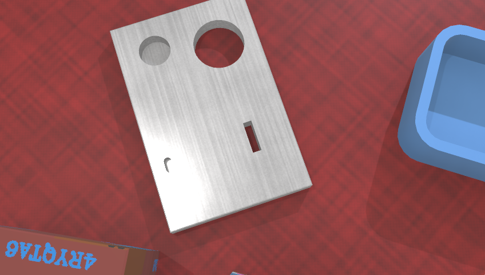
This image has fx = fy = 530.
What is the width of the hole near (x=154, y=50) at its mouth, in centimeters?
1.7cm.
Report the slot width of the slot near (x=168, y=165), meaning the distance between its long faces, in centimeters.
0.4cm.
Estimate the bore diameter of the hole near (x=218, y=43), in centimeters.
2.8cm.
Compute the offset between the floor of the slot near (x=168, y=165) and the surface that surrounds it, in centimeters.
0.5cm.
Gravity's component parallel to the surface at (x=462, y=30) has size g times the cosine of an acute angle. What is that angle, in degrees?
90°.
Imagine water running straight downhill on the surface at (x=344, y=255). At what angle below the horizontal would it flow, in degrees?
0°.
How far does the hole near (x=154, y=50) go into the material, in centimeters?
0.9cm.
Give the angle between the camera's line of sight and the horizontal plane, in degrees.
77°.
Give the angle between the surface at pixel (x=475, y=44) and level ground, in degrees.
90°.
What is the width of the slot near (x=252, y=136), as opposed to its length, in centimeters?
0.5cm.
